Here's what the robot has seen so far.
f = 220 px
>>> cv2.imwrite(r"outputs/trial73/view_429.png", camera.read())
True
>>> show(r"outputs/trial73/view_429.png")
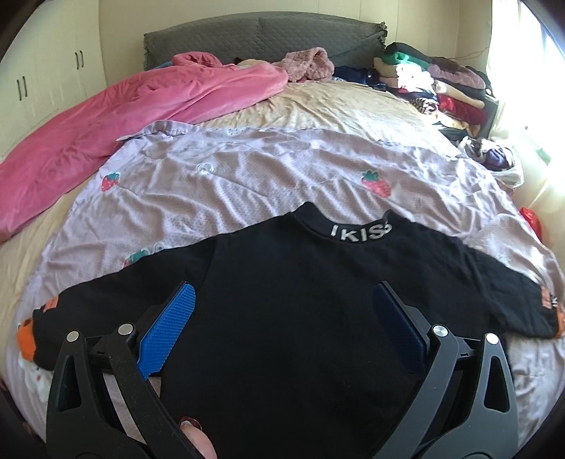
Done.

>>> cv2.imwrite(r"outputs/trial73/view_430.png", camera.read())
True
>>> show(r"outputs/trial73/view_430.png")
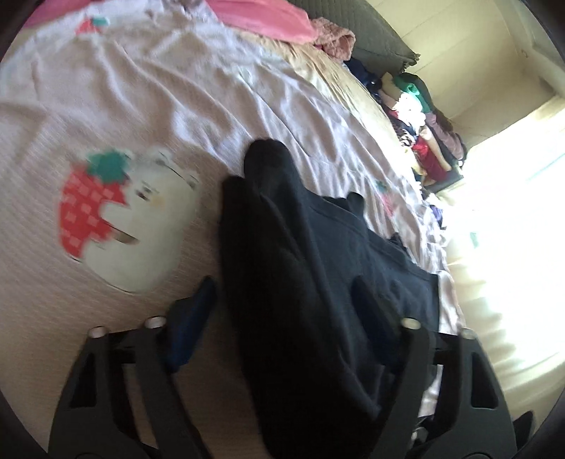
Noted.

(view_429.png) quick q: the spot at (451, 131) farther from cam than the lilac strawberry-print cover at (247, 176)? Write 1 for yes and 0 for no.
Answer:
1
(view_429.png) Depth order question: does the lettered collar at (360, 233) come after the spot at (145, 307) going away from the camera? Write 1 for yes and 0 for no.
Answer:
1
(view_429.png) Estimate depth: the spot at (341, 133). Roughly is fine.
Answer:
479 millimeters
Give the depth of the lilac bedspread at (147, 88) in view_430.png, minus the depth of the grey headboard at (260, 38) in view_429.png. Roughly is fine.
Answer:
-1163 millimeters
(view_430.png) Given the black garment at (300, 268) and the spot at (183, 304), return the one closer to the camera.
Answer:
the spot at (183, 304)
